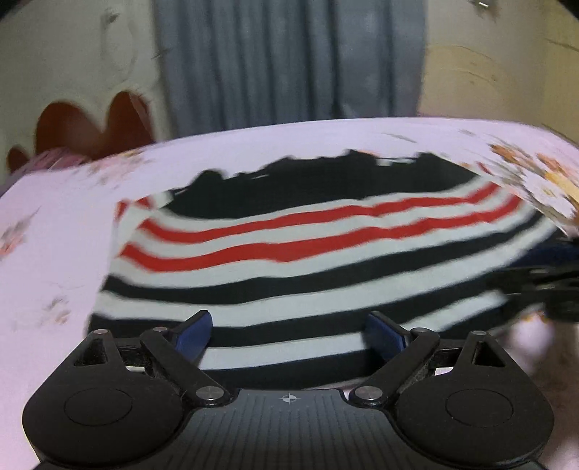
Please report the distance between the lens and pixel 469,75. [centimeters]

135.5 centimeters

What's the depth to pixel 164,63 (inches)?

43.6 inches

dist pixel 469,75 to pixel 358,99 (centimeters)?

100.0 centimeters

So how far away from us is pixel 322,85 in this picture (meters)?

1.337 meters

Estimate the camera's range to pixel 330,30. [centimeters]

112.1 centimeters

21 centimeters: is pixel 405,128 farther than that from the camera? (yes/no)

yes

